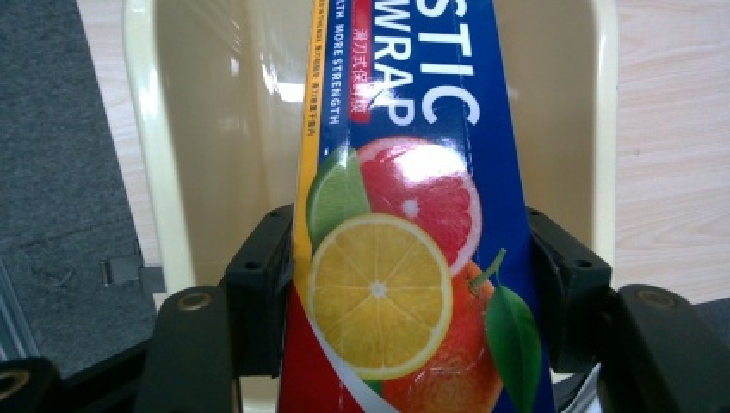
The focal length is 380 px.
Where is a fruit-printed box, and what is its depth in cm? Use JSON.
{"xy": [414, 332], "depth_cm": 7.5}
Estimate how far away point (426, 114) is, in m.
0.091
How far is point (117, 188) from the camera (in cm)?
86.0
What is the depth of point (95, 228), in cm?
86.8
